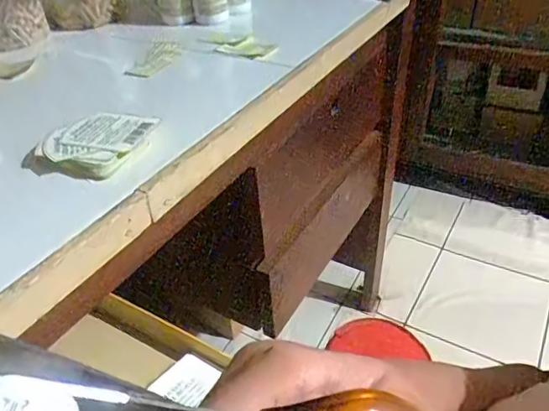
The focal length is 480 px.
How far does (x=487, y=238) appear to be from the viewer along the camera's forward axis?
1.382 meters

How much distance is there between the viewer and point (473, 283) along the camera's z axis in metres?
1.270

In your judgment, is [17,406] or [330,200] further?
[330,200]

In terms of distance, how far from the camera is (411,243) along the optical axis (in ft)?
4.521

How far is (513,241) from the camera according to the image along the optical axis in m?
1.365

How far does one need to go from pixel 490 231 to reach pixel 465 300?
0.890 feet

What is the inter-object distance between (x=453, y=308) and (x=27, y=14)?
44.09 inches

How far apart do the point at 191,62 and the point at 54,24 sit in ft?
0.596

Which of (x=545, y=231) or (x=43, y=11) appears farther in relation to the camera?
(x=545, y=231)

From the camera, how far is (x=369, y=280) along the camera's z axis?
3.904 ft

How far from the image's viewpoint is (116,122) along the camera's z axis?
1.272 feet

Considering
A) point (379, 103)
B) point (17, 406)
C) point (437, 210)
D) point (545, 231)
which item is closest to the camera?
point (17, 406)

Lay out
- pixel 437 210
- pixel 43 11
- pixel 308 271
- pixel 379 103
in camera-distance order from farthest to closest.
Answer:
pixel 437 210, pixel 308 271, pixel 379 103, pixel 43 11

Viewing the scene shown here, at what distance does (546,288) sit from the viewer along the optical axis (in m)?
1.230

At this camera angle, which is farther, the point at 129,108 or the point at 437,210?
the point at 437,210

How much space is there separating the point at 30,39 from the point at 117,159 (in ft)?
1.098

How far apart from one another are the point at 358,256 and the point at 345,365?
0.991 meters

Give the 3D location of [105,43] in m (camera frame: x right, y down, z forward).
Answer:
(-0.215, -0.207, 0.610)

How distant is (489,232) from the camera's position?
4.589ft

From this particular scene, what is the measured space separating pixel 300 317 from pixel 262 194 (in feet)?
1.249

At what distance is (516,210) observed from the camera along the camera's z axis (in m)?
1.447

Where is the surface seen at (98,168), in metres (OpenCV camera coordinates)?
(-0.127, -0.027, 0.347)

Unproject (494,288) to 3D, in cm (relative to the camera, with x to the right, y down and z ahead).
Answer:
(57.4, 21.8, 124.9)
